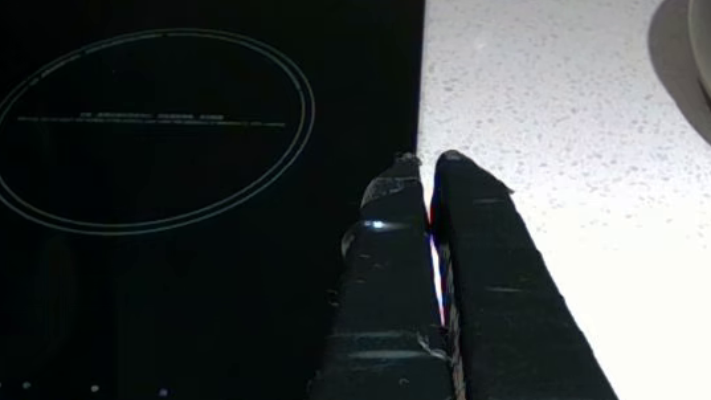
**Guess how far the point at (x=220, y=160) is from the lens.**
48.3 cm

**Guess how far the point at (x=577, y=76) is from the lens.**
53.5 cm

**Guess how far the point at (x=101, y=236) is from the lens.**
44.3 cm

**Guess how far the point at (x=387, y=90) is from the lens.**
52.6 cm

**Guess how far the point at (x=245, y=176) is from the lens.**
47.3 cm

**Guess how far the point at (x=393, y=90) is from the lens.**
52.6 cm

